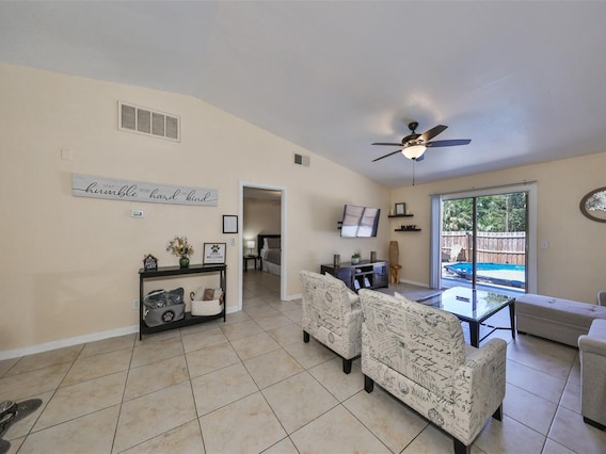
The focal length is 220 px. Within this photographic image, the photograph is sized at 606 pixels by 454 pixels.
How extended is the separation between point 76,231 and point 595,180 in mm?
7137

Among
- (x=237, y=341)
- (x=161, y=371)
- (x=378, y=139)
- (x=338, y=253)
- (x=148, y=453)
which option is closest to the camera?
(x=148, y=453)

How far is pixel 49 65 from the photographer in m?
2.54

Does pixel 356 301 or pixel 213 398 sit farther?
pixel 356 301

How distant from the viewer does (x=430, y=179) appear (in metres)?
5.04

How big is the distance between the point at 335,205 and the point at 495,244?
3.55m

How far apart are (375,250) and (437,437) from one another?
450 cm

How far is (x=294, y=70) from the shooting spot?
2495 millimetres

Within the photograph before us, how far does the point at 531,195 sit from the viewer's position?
381 cm

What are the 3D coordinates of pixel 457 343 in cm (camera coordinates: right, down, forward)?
(90, 68, 127)

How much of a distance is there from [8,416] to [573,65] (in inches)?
206

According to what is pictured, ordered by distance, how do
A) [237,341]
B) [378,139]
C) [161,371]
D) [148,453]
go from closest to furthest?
[148,453], [161,371], [237,341], [378,139]

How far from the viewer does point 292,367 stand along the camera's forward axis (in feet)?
7.29

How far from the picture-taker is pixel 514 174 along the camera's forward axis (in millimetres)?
3984

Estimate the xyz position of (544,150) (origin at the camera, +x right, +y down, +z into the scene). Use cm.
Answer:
(372, -117, 330)

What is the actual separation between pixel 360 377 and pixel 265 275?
189 inches

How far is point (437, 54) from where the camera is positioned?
2.00 m

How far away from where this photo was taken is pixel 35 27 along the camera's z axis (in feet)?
6.99

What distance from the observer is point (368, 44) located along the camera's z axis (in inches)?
79.9

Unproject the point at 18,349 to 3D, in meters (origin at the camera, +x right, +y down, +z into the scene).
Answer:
(-3.02, 1.30, 2.48)

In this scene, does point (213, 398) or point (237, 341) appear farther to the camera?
point (237, 341)

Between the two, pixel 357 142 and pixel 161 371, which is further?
pixel 357 142

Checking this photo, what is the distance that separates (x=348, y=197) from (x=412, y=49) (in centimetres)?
329
